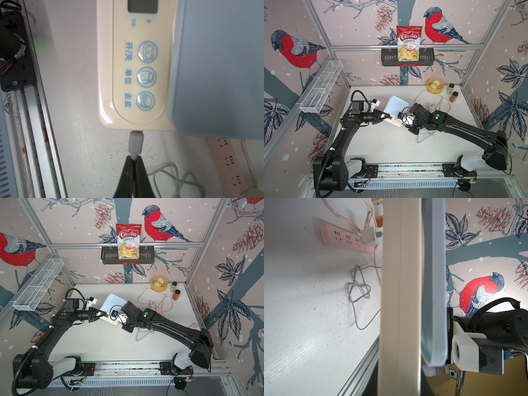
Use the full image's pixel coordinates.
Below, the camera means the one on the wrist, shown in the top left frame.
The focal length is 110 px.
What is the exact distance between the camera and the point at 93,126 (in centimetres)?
28.0

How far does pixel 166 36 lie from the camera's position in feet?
0.232

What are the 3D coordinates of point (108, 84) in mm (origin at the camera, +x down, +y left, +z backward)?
(-9, 16, -77)

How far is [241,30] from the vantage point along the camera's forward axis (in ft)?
0.189

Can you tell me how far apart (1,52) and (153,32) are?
1.172 ft

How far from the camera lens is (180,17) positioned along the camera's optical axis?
62 millimetres

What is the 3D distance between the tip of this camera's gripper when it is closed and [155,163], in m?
0.215

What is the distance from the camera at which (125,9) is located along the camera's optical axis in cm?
7.1

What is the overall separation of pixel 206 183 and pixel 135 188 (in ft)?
1.027

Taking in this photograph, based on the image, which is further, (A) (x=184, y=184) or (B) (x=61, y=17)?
(B) (x=61, y=17)

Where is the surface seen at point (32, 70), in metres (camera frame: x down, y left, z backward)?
(-0.066, 0.250, -0.279)

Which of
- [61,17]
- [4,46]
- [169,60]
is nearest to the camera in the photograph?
[169,60]

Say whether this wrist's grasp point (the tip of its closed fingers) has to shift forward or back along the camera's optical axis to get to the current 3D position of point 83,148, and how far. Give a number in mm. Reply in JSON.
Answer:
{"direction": "forward", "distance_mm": 175}

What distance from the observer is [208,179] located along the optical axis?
28.2 cm

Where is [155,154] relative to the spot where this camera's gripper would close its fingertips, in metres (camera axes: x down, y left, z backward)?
(0.081, -0.058, -0.185)

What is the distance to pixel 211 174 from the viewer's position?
285mm

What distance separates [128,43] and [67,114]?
0.886 feet

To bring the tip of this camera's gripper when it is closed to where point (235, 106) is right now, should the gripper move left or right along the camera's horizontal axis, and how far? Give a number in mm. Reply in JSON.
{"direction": "right", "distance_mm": 55}

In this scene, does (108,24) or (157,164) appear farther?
(157,164)

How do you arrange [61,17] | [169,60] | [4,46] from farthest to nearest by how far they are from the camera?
[61,17] > [4,46] > [169,60]

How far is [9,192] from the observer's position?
244mm

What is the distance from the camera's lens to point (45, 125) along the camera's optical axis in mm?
272

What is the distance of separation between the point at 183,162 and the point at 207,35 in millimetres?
305

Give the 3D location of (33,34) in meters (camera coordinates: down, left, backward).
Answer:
(-0.163, 0.268, -0.302)

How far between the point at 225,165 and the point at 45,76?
49.1cm

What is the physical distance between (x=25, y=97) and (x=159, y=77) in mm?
356
